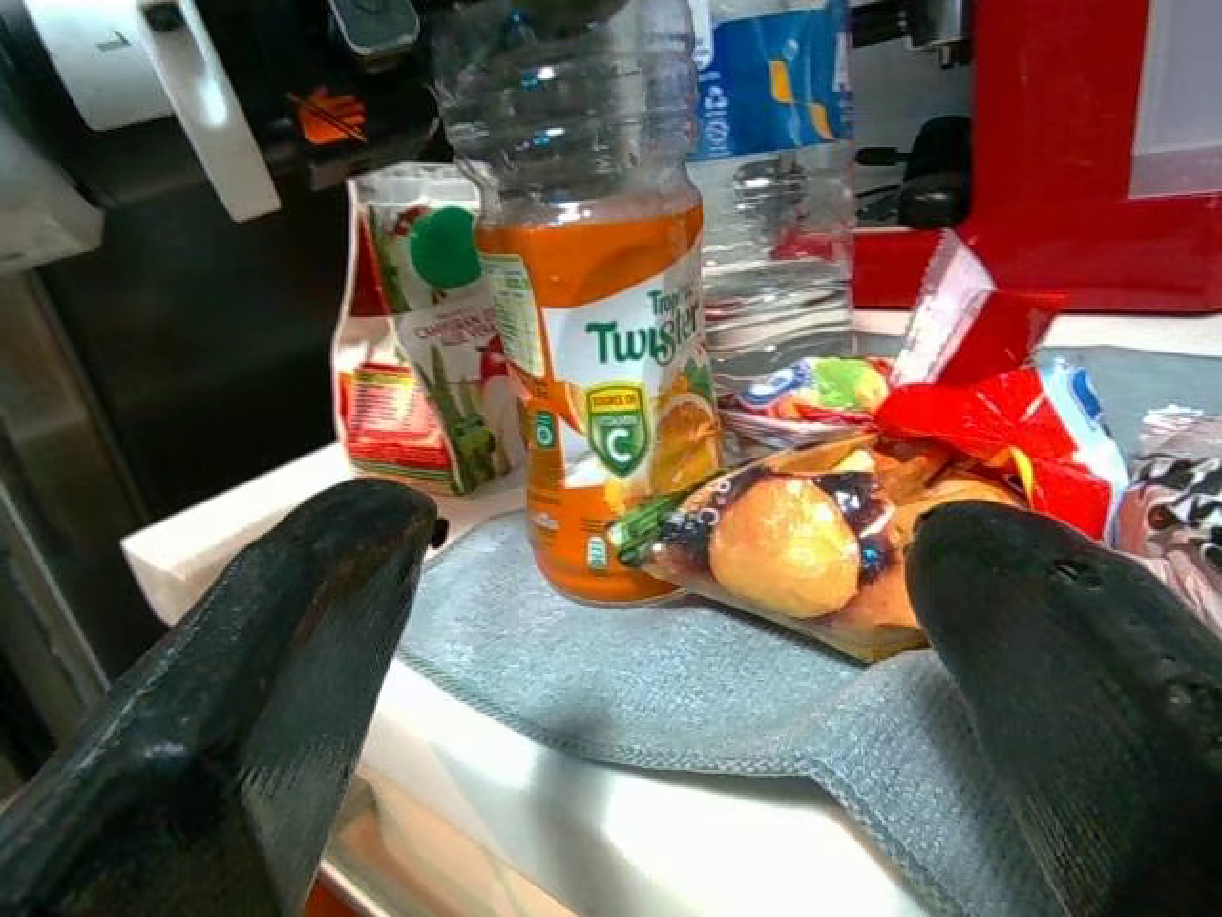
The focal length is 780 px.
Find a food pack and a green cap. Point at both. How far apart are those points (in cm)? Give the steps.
Food pack: at (426, 405), depth ≈ 27.3 cm
Green cap: at (443, 234), depth ≈ 26.4 cm
Gap across the image ≈ 5.9 cm
Depth gap = 27.3 - 26.4 = 0.9 cm
Total distance = √(gap across the image² + depth gap²) = √(5.9² + 0.9²) = 6.0 cm
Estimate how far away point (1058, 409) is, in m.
0.14
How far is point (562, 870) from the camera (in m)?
0.15
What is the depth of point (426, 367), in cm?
26.3
